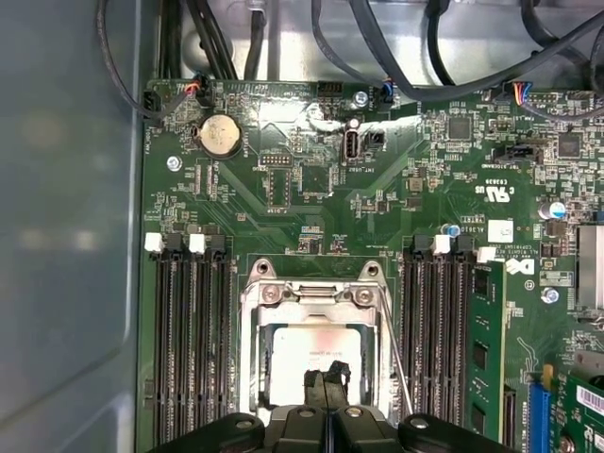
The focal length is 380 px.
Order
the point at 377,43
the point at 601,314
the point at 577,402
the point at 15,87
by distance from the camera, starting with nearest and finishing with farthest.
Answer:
the point at 15,87
the point at 377,43
the point at 577,402
the point at 601,314

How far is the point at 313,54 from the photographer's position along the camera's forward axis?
0.681 feet

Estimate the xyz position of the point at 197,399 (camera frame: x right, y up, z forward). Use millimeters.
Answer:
(-52, -85, 189)

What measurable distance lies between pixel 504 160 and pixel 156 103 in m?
0.180

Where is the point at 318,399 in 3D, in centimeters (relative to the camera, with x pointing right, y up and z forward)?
(0.6, -5.8, 12.9)

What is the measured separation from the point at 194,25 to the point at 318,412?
0.670 feet

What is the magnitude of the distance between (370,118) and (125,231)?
13.5cm

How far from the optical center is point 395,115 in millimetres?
194

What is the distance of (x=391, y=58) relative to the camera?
152mm

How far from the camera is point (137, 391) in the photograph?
0.190 m

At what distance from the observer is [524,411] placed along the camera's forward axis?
19.3 cm

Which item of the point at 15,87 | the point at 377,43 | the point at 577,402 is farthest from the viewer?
the point at 577,402

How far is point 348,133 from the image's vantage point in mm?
183

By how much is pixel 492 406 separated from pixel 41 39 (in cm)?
22.5

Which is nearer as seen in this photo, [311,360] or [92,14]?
[92,14]

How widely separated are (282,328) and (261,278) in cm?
2.7

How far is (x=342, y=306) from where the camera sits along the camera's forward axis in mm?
186

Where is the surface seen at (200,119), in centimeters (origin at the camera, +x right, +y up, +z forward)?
(-5.1, 5.7, 18.9)

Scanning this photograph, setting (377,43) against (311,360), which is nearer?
(377,43)

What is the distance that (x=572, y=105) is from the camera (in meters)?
0.195

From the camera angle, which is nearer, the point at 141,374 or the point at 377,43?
the point at 377,43

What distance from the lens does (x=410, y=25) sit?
0.209 m

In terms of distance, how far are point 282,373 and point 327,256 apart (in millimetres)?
62
